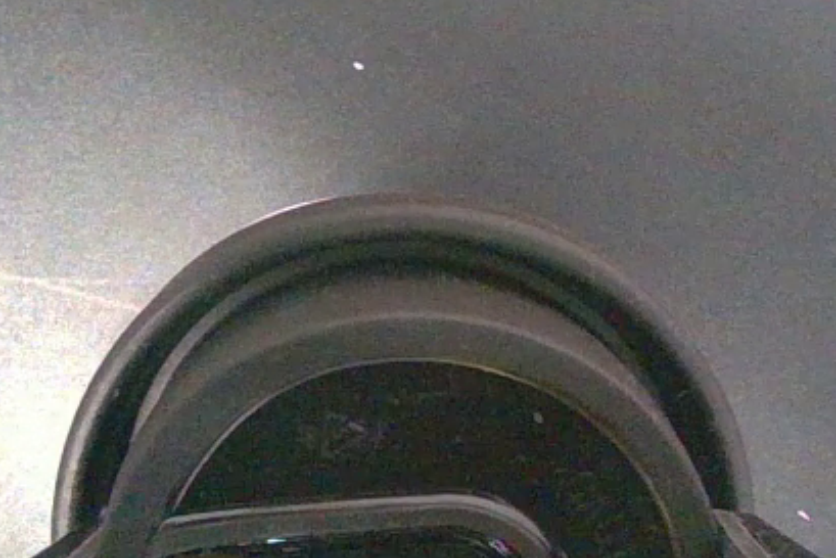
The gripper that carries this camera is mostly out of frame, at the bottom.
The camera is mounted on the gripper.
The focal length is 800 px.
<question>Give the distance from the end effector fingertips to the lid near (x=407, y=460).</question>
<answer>1.4 cm.</answer>
